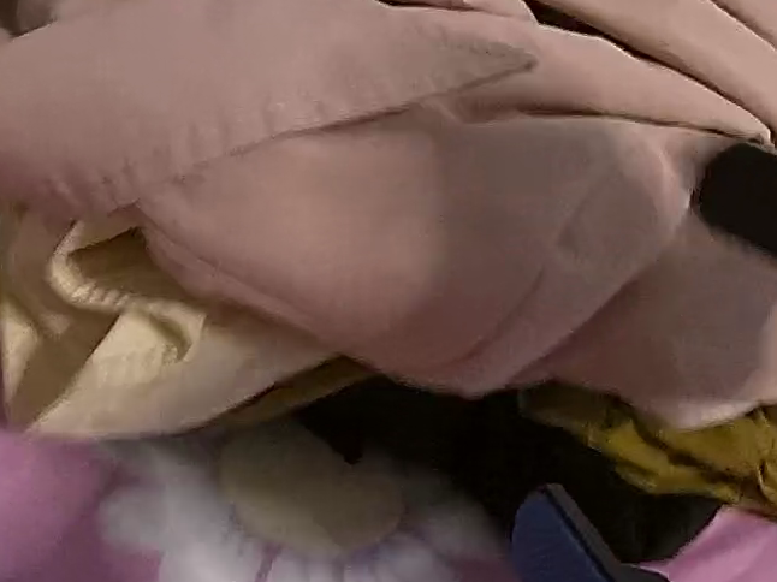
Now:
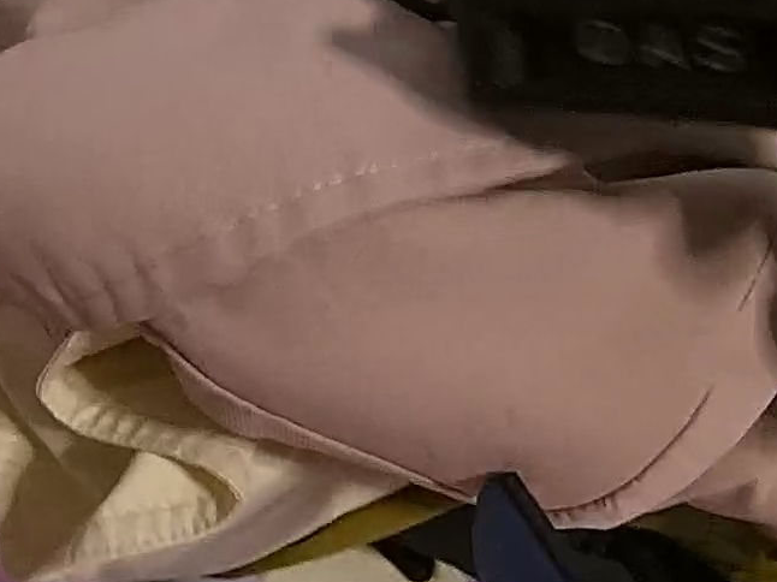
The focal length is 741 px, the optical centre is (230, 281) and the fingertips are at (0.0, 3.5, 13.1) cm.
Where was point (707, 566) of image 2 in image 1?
[611, 467]
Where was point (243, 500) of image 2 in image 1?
[198, 343]
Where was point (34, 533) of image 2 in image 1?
[37, 385]
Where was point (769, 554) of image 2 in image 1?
[670, 458]
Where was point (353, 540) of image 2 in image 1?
[290, 403]
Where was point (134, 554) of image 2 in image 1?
[117, 393]
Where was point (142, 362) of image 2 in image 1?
[125, 254]
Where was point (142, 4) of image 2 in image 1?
out of view
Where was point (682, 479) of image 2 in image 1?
[538, 346]
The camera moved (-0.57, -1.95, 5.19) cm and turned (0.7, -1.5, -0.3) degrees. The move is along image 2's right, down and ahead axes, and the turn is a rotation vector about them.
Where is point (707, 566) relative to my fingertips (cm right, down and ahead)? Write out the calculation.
Match in image 1: (611, 467)
Lens distortion: too large to triangulate
Depth ≈ 17.0 cm
Right of the camera ≈ 13.8 cm
Down from the camera ≈ 8.3 cm
Offset = (right, down, depth) − fingertips = (13.8, 8.3, 17.0) − (0.0, 3.5, 13.1) = (13.8, 4.8, 3.9) cm
If I closed now, would that point be between the fingertips? no
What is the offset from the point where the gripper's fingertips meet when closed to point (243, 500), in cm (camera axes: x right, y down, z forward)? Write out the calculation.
Match in image 1: (198, 343)
Lens distortion: small
Corrected for the turn = (198, 343) rotated by (-0.7, 1.5, 0.3) degrees = (217, 352)
Parallax in y = 352 − 500 = -148 px
Pixels from centre = 352 − 281 = 71 px
Depth = (focal length × move down − pixels from centre × move ahead) ÷ parallax = (741 × (-1.95) − 71 × 5.19) ÷ (-148) = (-1444.95 − 368.49) ÷ (-148) = -1813.44 ÷ (-148) = 12.3 cm
Right of the camera = (x − centre x) × depth ÷ focal length = (243 − 230) × 12.3 ÷ 741 = 0.2 cm
Down from the camera = (y − centre y) × depth ÷ focal length = (500 − 281) × 12.3 ÷ 741 = 3.6 cm
Offset = (right, down, depth) − fingertips = (0.2, 3.6, 12.3) − (0.0, 3.5, 13.1) = (0.2, 0.1, -0.8) cm
If I closed now, would that point be between the fingertips? yes
